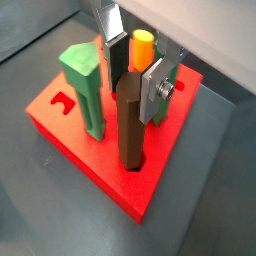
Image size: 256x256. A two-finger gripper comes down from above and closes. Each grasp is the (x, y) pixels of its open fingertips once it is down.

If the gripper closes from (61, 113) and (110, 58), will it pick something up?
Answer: Yes

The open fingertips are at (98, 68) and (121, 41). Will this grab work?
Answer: No

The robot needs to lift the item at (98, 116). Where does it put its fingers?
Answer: [[57, 92], [110, 77]]

